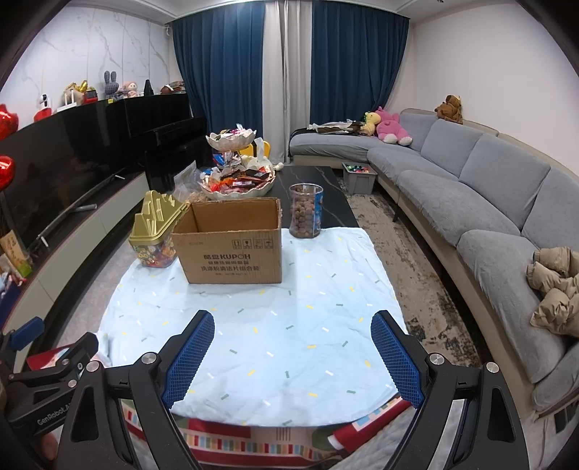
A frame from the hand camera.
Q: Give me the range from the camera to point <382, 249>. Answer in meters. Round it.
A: Approx. 1.3m.
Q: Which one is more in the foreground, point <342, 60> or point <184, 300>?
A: Point <184, 300>.
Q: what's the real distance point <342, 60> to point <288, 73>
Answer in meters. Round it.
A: Approx. 0.7m.
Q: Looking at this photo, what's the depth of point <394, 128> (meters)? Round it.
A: Approx. 2.0m.
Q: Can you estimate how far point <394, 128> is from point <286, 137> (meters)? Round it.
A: Approx. 1.3m.
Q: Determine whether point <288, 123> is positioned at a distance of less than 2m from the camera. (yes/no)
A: No.
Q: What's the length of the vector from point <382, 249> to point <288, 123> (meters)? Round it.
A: Approx. 2.1m.
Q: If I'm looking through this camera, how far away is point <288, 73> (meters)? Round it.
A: Approx. 2.1m.
